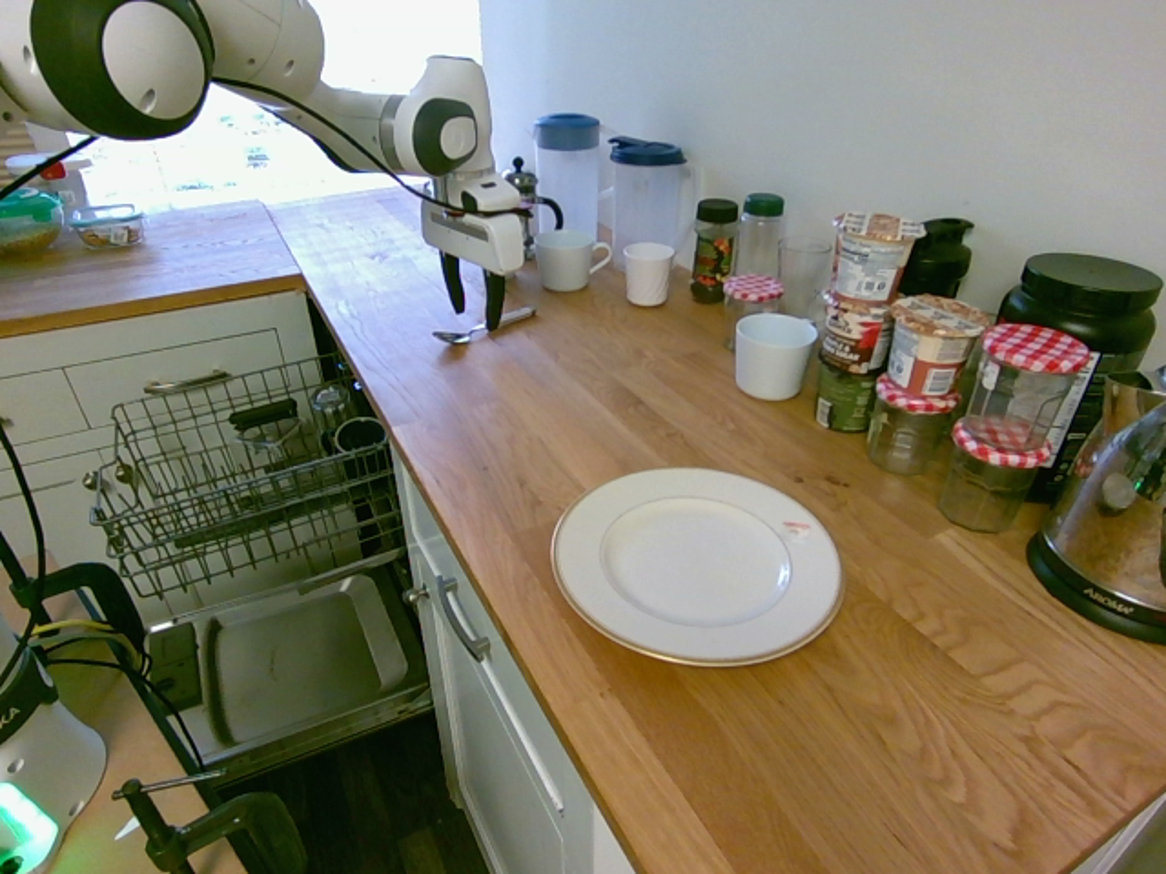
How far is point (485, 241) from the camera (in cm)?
92.1
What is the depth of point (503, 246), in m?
0.90
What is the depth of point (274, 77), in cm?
59.8
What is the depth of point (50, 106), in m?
0.46
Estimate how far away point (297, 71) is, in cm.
60.8
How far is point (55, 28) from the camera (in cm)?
41.4
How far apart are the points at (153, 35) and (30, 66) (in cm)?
7.6
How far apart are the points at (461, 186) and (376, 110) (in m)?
0.14
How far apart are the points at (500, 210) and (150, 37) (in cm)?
48.4
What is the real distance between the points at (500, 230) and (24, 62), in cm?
52.2
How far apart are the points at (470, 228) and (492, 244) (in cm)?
6.1
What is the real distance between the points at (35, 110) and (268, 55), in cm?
18.4
